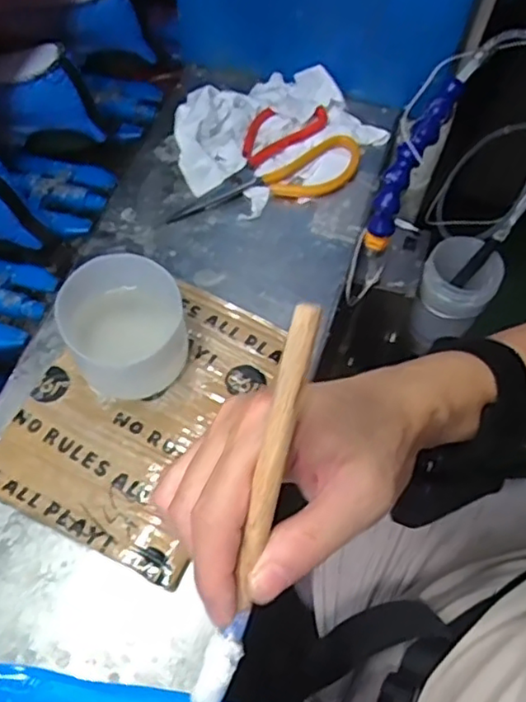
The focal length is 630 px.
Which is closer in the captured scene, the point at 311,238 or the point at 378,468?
the point at 378,468

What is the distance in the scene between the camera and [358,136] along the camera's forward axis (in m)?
0.694

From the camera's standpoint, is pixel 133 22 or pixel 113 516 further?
pixel 133 22

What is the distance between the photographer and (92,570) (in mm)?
434

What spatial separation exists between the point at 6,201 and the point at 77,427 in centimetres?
22.8

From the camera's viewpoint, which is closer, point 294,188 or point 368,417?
point 368,417

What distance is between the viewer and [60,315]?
458mm

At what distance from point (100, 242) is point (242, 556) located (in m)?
0.423

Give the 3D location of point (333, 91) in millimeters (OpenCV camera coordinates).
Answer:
(73, -271, 695)

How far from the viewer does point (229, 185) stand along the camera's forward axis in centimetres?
62.5

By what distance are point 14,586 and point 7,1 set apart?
641mm

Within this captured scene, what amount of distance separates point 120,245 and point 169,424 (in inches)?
7.92

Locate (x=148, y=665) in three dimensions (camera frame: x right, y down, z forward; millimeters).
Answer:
(-77, 212, 403)

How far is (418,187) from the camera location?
814mm

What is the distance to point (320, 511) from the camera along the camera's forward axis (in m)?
0.247

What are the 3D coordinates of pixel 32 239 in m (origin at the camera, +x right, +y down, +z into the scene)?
(-0.221, -0.106, 0.599)

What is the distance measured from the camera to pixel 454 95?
56.7 centimetres

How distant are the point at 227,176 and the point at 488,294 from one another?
0.942 feet

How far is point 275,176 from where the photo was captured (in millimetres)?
635

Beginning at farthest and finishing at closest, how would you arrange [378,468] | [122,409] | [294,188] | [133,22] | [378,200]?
[133,22]
[294,188]
[378,200]
[122,409]
[378,468]

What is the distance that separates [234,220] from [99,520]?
316 mm

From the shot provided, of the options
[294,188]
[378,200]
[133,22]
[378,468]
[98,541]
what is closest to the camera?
[378,468]

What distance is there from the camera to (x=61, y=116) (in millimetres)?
658
